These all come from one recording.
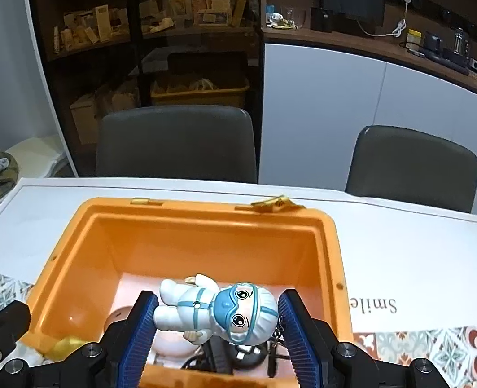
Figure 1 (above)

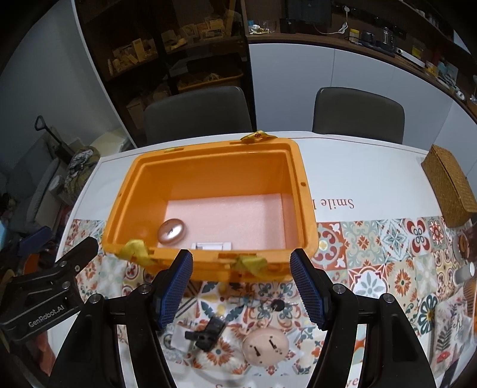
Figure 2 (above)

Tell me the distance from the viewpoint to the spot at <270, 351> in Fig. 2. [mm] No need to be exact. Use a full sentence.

From where the picture was taken, the spot at <270, 351> in Fig. 2 is about 206 millimetres away.

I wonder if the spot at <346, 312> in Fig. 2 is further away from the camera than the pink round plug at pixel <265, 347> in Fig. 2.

no

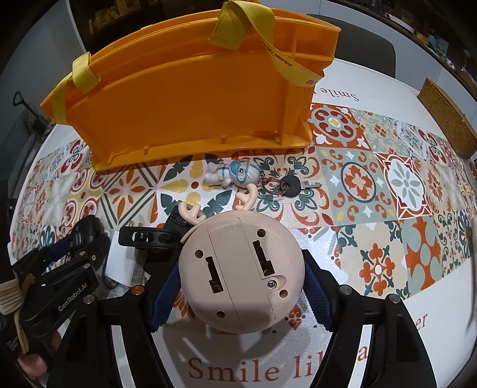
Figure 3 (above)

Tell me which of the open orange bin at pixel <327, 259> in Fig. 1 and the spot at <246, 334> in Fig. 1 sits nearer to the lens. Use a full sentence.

Between the open orange bin at pixel <327, 259> in Fig. 1 and the spot at <246, 334> in Fig. 1, the lens is nearest to the spot at <246, 334> in Fig. 1.

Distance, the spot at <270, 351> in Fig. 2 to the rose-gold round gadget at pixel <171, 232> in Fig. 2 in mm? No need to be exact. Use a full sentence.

The real-world distance between the spot at <270, 351> in Fig. 2 and the rose-gold round gadget at pixel <171, 232> in Fig. 2 is approximately 268 millimetres.

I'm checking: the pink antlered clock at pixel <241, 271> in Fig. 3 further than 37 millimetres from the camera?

yes

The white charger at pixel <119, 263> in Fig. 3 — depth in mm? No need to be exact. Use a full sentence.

Looking through the camera, the white charger at pixel <119, 263> in Fig. 3 is about 132 millimetres away.

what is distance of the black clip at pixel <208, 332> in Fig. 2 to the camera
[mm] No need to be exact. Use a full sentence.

The camera is separated from the black clip at pixel <208, 332> in Fig. 2 by 237 millimetres.

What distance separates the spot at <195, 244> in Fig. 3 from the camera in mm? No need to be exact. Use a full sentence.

In camera coordinates, the spot at <195, 244> in Fig. 3 has a depth of 94 millimetres.

